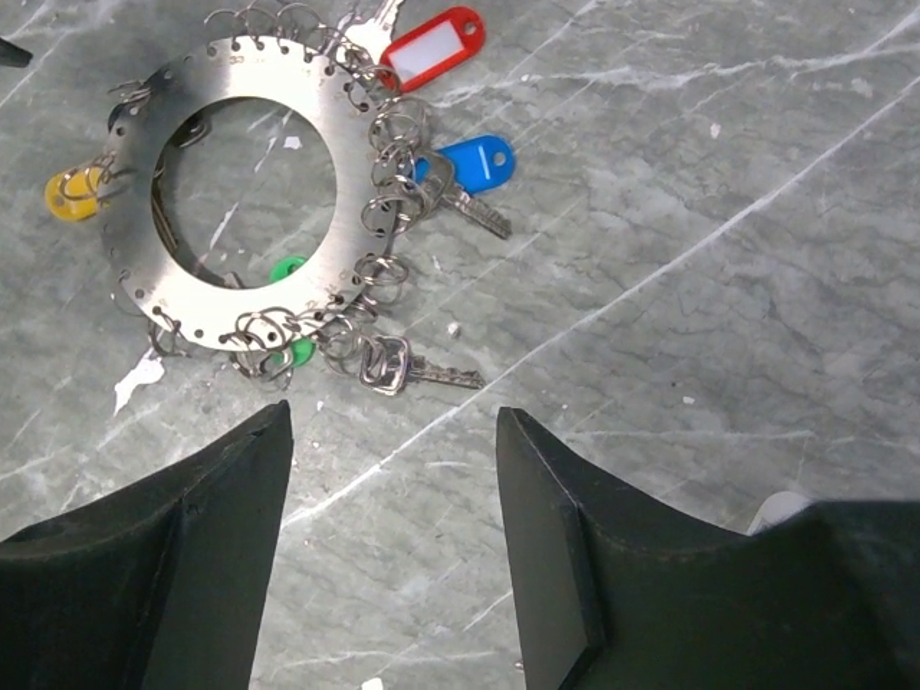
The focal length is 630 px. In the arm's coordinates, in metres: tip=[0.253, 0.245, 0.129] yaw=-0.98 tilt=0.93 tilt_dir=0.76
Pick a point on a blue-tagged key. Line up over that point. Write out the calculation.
Blue-tagged key: pixel (482, 157)
Spot straight below the gripper: (467, 397)
Error right in the picture: about 0.007 m
Error up in the picture: about 0.101 m
Picture right, in the arm's axes = (cos(yaw), sin(yaw)) = (cos(-0.98), sin(-0.98)) = (0.557, -0.830)
Picture up, in the arm's axes = (-sin(yaw), cos(yaw)) = (0.830, 0.557)
Move = error right * picture right + error up * picture up = 0.007 * (0.557, -0.830) + 0.101 * (0.830, 0.557) = (0.088, 0.050) m
Goal = tip + move = (0.253, 0.245) + (0.088, 0.050) = (0.341, 0.295) m
Length of the move = sqrt(0.088^2 + 0.050^2) = 0.101 m
Already lined up (within 0.02 m)? 0.101 >= 0.02, so no
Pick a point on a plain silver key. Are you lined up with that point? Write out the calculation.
Plain silver key: pixel (444, 193)
Spot straight below the gripper: (467, 397)
Error right in the picture: about -0.009 m
Error up in the picture: about 0.087 m
Picture right, in the arm's axes = (cos(yaw), sin(yaw)) = (cos(-0.98), sin(-0.98)) = (0.557, -0.830)
Picture up, in the arm's axes = (-sin(yaw), cos(yaw)) = (0.830, 0.557)
Move = error right * picture right + error up * picture up = -0.009 * (0.557, -0.830) + 0.087 * (0.830, 0.557) = (0.067, 0.056) m
Goal = tip + move = (0.253, 0.245) + (0.067, 0.056) = (0.320, 0.301) m
Length of the move = sqrt(0.067^2 + 0.056^2) = 0.087 m
Lined up (within 0.02 m)? 0.087 >= 0.02, so no
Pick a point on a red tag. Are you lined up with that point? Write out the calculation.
Red tag: pixel (444, 42)
Spot straight below the gripper: (467, 397)
Error right in the picture: about -0.009 m
Error up in the picture: about 0.152 m
Picture right, in the arm's axes = (cos(yaw), sin(yaw)) = (cos(-0.98), sin(-0.98)) = (0.557, -0.830)
Picture up, in the arm's axes = (-sin(yaw), cos(yaw)) = (0.830, 0.557)
Move = error right * picture right + error up * picture up = -0.009 * (0.557, -0.830) + 0.152 * (0.830, 0.557) = (0.121, 0.092) m
Goal = tip + move = (0.253, 0.245) + (0.121, 0.092) = (0.374, 0.337) m
Length of the move = sqrt(0.121^2 + 0.092^2) = 0.152 m
Lined up (within 0.02 m)? 0.152 >= 0.02, so no
